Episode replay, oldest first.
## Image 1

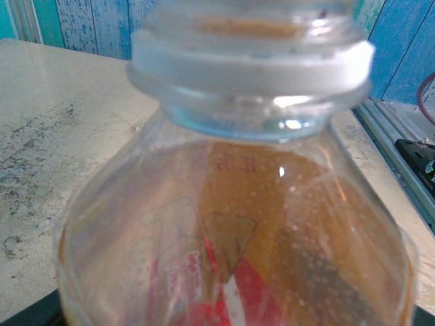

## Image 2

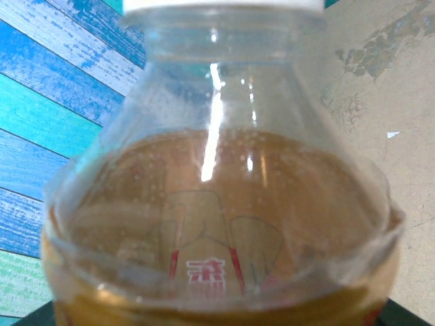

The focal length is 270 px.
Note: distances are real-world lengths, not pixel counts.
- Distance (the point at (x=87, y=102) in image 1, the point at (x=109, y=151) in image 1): 13 cm
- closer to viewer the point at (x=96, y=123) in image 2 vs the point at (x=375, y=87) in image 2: The point at (x=375, y=87) in image 2
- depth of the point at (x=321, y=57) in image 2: 49 cm
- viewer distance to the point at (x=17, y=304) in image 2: 45 cm
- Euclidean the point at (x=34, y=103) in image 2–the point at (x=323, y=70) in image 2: 55 cm
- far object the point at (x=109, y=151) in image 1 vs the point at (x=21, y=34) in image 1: The point at (x=21, y=34) in image 1
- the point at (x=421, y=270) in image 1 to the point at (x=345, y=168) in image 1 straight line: 13 cm
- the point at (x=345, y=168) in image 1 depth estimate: 33 cm
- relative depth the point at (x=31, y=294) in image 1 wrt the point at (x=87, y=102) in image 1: -21 cm
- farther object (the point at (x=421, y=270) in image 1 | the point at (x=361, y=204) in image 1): The point at (x=361, y=204) in image 1
